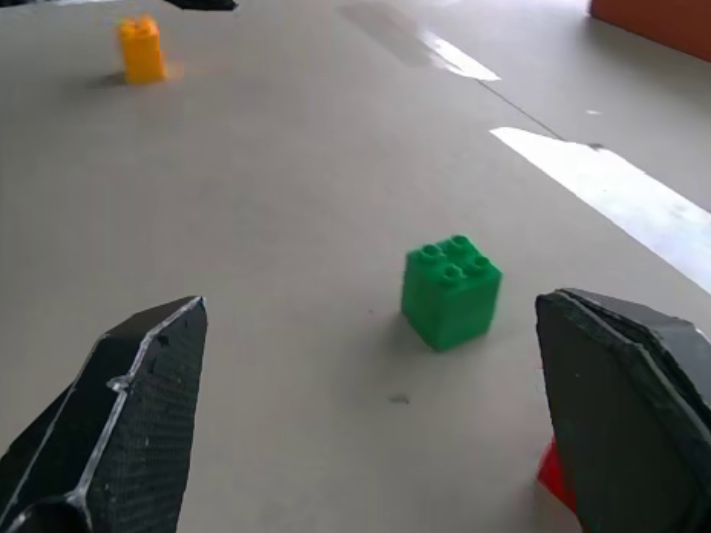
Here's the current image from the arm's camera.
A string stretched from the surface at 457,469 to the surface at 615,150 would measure 277 millimeters.
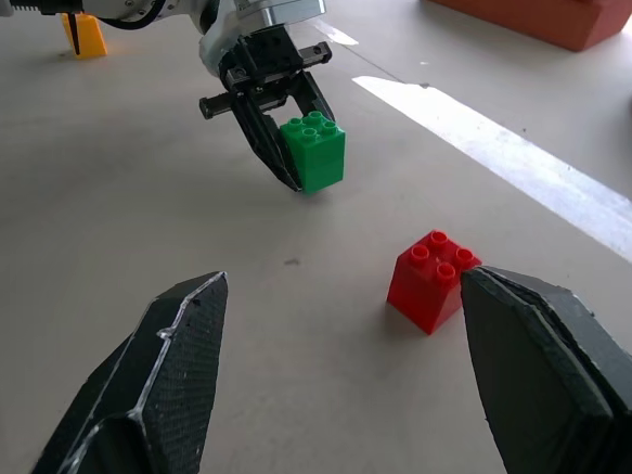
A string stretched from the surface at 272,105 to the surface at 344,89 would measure 124 millimeters.
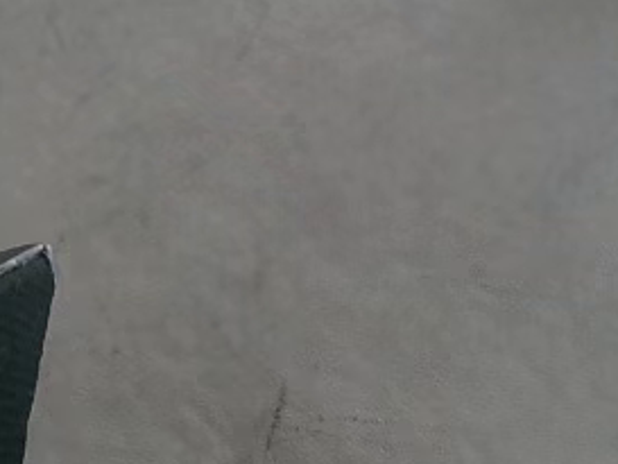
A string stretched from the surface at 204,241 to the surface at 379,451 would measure 46 millimeters.
